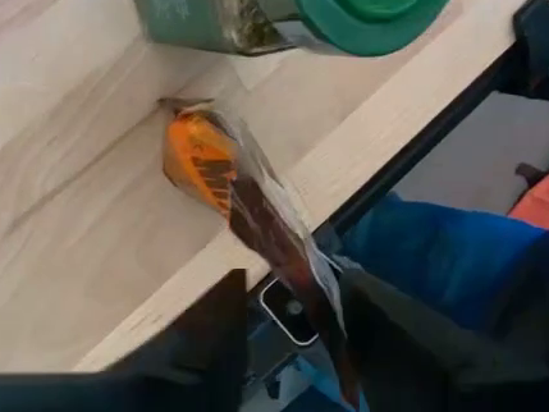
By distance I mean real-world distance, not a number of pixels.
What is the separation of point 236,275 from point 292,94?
5.07 inches

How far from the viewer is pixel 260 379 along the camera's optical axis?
0.694 feet

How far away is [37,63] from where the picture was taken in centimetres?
14.2

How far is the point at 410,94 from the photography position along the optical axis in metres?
0.242

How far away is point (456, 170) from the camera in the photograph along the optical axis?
143.0 cm

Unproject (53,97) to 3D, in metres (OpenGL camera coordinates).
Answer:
(-0.082, 0.040, -0.149)

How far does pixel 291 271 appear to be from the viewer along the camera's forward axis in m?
0.099

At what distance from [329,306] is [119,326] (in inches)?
5.48

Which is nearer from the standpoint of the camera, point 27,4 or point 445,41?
point 27,4

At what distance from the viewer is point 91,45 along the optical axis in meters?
0.149

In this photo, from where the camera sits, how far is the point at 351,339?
9.5 cm

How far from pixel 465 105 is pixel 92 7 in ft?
0.730

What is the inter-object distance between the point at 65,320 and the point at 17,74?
10.7cm

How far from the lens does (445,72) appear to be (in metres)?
0.251

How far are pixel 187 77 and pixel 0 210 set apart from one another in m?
0.090

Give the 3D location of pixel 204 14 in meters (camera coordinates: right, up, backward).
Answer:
(-0.019, 0.051, -0.111)

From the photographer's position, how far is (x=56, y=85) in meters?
0.148

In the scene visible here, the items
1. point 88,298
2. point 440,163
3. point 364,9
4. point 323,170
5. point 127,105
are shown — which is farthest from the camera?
point 440,163

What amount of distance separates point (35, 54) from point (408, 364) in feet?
0.494

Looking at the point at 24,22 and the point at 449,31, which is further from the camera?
the point at 449,31

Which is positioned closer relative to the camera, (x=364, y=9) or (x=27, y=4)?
(x=364, y=9)

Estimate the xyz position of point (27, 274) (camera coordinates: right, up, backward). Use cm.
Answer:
(-10.3, -2.9, -16.6)

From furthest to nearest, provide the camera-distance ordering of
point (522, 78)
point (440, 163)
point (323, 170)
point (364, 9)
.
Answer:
point (440, 163) → point (522, 78) → point (323, 170) → point (364, 9)
